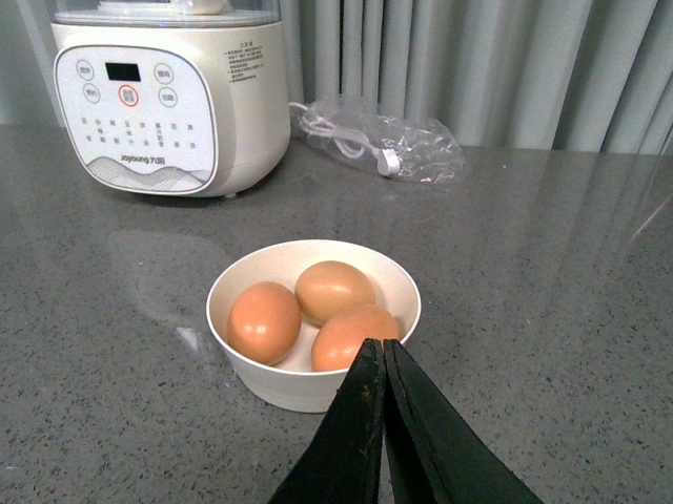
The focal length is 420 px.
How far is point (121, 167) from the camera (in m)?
0.399
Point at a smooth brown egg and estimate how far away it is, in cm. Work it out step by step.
Pixel: (330, 288)
Edges: (299, 302), (365, 275)
Size in pixels = sqrt((365 - 299)**2 + (302 - 275)**2) = 71 px
Actual size ~ 4.4 cm
Depth = focal length * actual size / size in pixels = 420 * 4.4 / 71 = 26.0 cm
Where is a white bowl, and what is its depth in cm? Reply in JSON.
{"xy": [288, 383], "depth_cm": 19.3}
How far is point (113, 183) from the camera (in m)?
0.412
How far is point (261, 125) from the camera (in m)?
0.414
